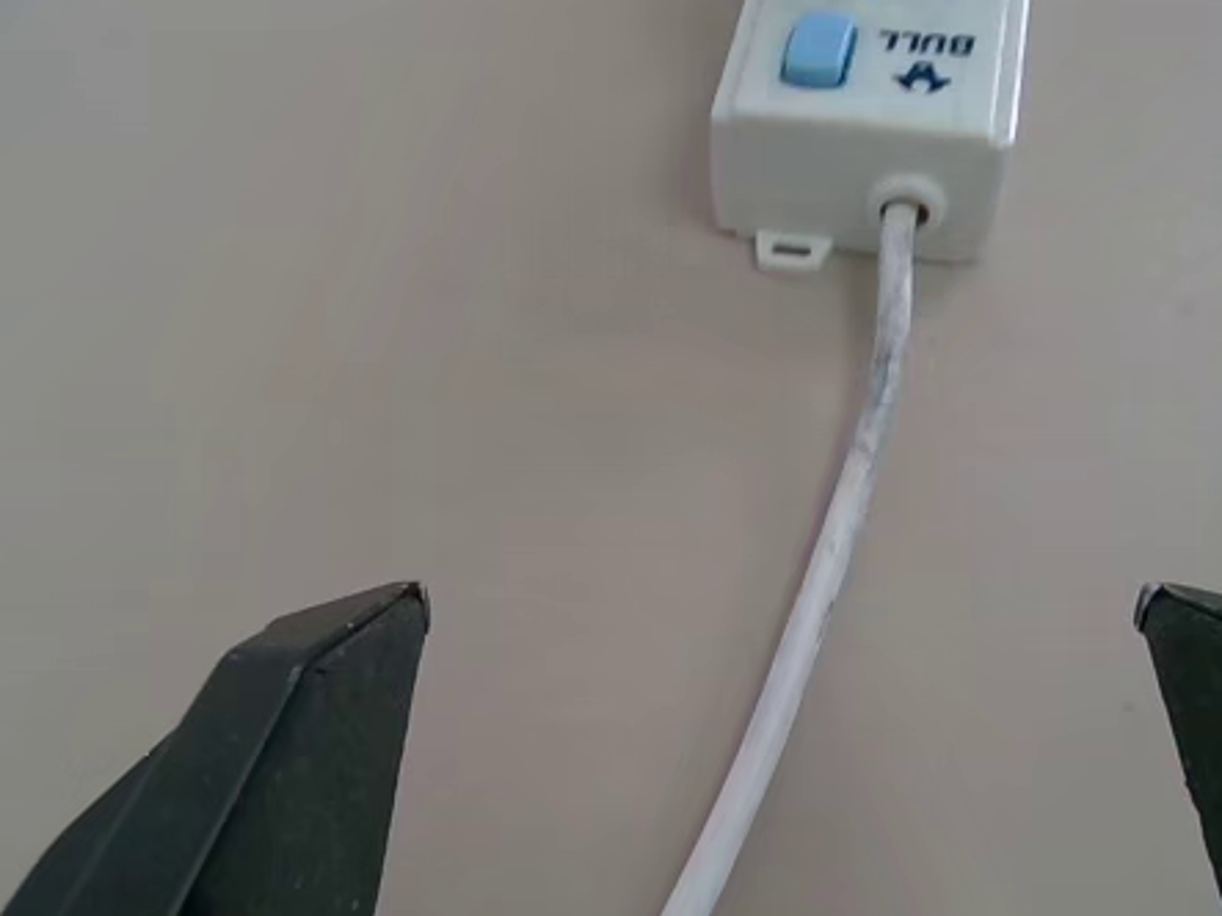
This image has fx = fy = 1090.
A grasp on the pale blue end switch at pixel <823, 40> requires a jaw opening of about 1.2 cm.
